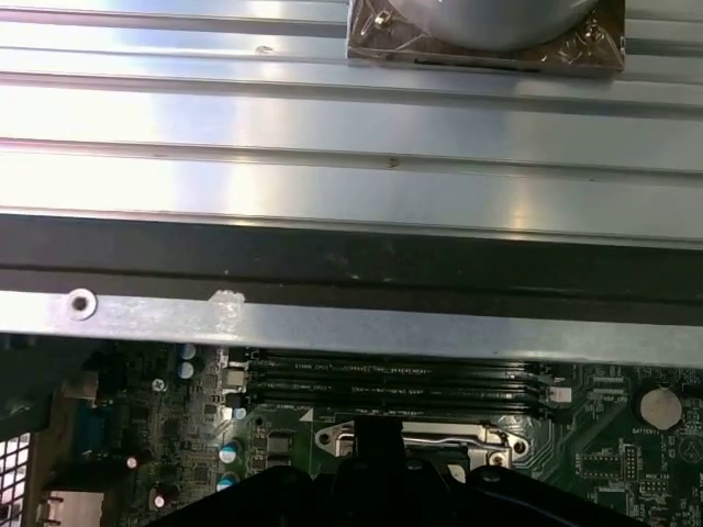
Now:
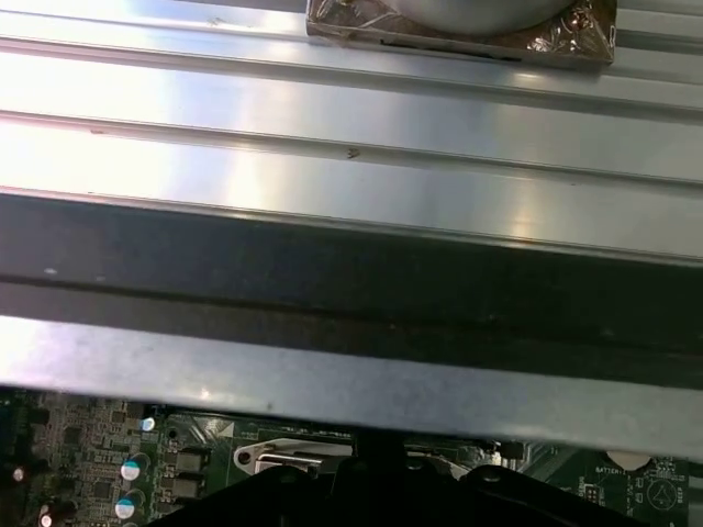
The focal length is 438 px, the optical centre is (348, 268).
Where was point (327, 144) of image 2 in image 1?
[371, 156]
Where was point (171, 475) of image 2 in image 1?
[261, 458]
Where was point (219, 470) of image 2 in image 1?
[302, 450]
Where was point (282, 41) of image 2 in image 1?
[325, 64]
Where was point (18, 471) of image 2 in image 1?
[131, 459]
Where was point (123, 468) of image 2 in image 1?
[221, 453]
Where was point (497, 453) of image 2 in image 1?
[548, 420]
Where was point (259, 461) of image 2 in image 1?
[339, 440]
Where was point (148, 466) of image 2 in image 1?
[240, 450]
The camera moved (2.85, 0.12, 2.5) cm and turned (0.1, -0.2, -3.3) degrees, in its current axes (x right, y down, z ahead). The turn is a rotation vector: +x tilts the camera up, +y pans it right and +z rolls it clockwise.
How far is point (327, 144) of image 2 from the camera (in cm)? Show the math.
In image 1: (371, 156)
Lens distortion: small
Without the rotation = (371, 156) rotated by (-0.1, 0.2, 3.3) degrees = (379, 158)
Disparity in x = 379 - 327 = 52 px
Pixels from centre = 379 - 348 = 31 px
Depth = (focal length * move right - pixels from centre * move ahead) / disparity = (438 * 2.85 - 31 * 2.5) / 52 = (1248.3 - 77.5) / 52 = 1170.8 / 52 = 22.5 cm
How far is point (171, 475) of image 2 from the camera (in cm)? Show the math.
In image 1: (261, 458)
Lens distortion: small
Without the rotation = (261, 458) rotated by (-0.1, 0.2, 3.3) degrees = (252, 453)
Disparity in x = 252 - 171 = 81 px
Pixels from centre = 252 - 348 = -96 px
Depth = (focal length * move right - pixels from centre * move ahead) / disparity = (438 * 2.85 - (-96) * 2.5) / 81 = (1248.3 - (-240)) / 81 = 1488.3 / 81 = 18.4 cm
